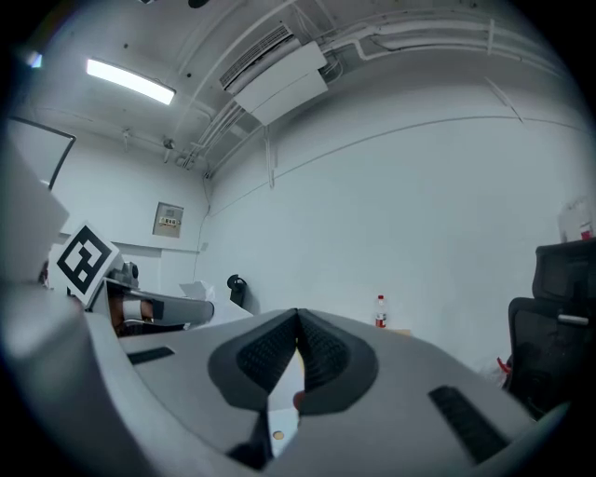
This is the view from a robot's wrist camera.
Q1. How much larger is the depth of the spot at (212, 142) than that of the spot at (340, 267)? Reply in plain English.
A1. Taking the spot at (340, 267) as the reference, the spot at (212, 142) is farther away by 0.759 m.

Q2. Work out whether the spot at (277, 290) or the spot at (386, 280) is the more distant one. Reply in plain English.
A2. Between the spot at (277, 290) and the spot at (386, 280), the object deeper in the scene is the spot at (277, 290).

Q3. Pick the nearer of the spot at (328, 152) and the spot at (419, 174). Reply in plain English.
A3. Between the spot at (328, 152) and the spot at (419, 174), the one that comes first in depth is the spot at (419, 174).

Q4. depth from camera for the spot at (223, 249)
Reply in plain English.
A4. From the lens, the spot at (223, 249) is about 1.781 m away.

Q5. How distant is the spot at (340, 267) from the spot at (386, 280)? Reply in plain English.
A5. Going straight from the spot at (386, 280) to the spot at (340, 267) covers 0.305 m.

